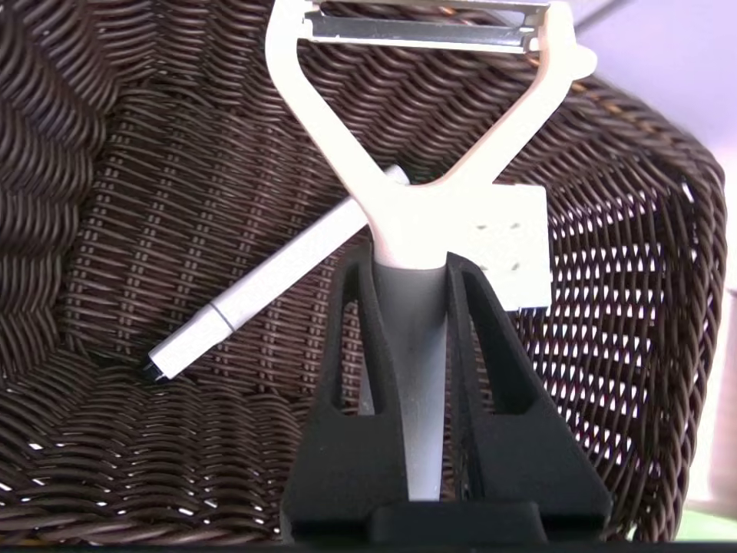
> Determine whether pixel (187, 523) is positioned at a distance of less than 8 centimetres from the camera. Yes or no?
No
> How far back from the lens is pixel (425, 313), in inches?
Approximately 5.9 inches
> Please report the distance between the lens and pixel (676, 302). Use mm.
Approximately 225 millimetres
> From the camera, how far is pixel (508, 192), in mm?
Approximately 222 millimetres
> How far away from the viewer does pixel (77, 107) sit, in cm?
Approximately 18.9 centimetres
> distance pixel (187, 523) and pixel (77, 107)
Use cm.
Approximately 15.6 centimetres
